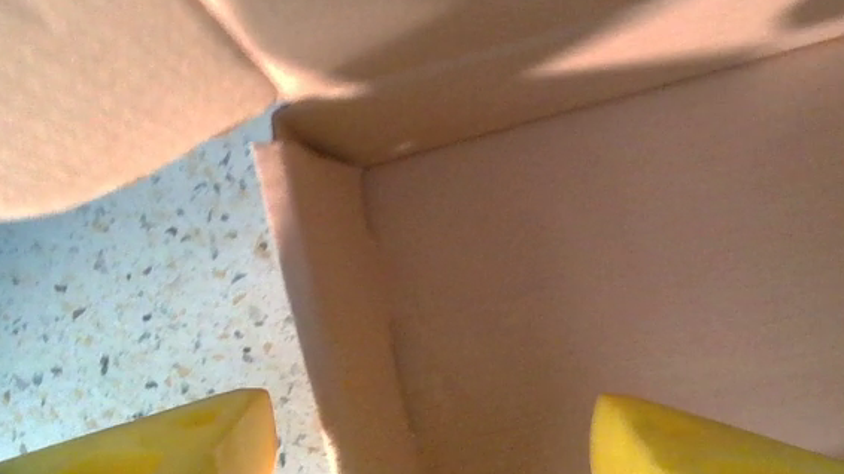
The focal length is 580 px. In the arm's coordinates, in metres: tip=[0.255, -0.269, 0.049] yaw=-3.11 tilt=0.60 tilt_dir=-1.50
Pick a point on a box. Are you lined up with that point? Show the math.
Box: pixel (583, 157)
Where the gripper would land if it went straight down: (437, 385)
Offset right in the image ≈ 0.034 m
Offset up in the image ≈ 0.052 m
Image right, in the arm's axes = (cos(yaw), sin(yaw)) = (cos(-3.11), sin(-3.11)) = (-1.000, -0.032)
Image up, in the arm's axes = (-sin(yaw), cos(yaw)) = (0.032, -1.000)
Move = offset right * image right + offset up * image up = 0.034 * (-1.000, -0.032) + 0.052 * (0.032, -1.000) = (-0.032, -0.053) m
New position = tip + move = (0.255, -0.269) + (-0.032, -0.053) = (0.223, -0.322) m
Distance to move = sqrt((-0.032)^2 + (-0.053)^2) = 0.062 m
Lined up (within 0.02 m)? 0.062 >= 0.02, so no
